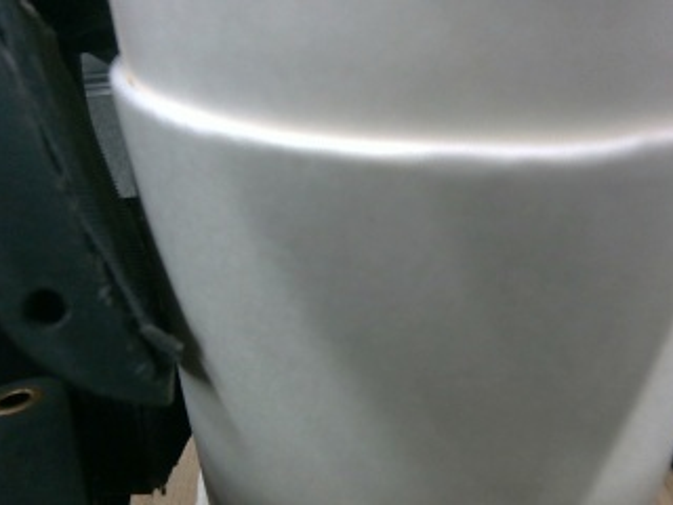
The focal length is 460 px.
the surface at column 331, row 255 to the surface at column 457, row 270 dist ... 0.5 in
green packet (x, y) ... green packet not visible
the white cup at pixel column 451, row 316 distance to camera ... 1.9 in
